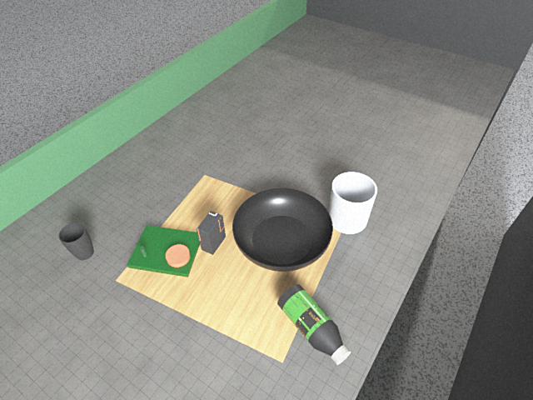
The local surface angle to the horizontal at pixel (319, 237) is 36°.
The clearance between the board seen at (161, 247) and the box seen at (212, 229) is 0.7 centimetres.
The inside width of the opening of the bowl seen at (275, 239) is 19.2 centimetres.
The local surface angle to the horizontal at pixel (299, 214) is 32°.
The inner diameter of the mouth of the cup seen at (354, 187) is 8.0 centimetres.
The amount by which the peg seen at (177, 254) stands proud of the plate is 1.0 centimetres.
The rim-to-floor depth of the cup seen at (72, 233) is 6.6 centimetres.
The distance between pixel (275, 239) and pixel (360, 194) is 20.5 centimetres.
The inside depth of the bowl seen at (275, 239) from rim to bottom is 4.7 centimetres.
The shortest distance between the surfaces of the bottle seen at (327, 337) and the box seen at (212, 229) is 17.2 centimetres.
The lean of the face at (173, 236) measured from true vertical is 90°.
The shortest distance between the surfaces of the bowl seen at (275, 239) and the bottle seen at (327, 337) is 2.9 centimetres.
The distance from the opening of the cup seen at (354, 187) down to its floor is 9.3 centimetres.
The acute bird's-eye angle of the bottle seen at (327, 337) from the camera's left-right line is 53°.
